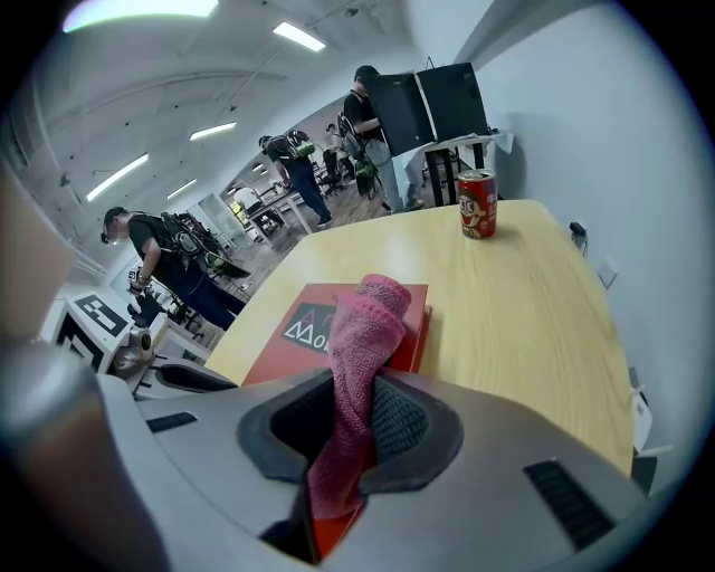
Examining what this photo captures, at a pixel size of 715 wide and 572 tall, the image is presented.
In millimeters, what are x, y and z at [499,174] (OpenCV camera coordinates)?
(1451, -1080, 1226)

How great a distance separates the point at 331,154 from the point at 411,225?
461.4 centimetres

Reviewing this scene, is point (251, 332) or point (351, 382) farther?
point (251, 332)

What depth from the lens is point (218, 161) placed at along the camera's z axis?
3.53 m

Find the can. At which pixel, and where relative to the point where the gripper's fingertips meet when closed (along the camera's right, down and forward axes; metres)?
[477, 205], offset (0.162, -0.151, 0.072)

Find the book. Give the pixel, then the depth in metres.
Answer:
(303,327), 0.183 metres

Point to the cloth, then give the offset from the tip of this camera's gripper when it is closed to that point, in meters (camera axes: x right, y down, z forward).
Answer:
[355,370], offset (0.006, -0.004, -0.021)

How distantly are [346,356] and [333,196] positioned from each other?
4808 millimetres

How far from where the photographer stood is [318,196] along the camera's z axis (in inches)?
99.34

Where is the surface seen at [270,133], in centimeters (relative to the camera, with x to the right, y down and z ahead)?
(-238.2, -410.3, 346.5)

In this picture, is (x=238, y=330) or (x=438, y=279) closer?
(x=438, y=279)

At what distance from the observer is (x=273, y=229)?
156.95 inches

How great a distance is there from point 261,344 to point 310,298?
13.0 centimetres

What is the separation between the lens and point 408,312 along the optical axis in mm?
142

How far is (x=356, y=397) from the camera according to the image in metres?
0.08

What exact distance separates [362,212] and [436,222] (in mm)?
2460

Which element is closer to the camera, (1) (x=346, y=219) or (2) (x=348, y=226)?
(2) (x=348, y=226)

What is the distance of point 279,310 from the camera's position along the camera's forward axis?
0.30 metres

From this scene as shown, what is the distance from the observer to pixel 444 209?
1.001 ft

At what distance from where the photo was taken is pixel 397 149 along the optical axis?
0.79 m
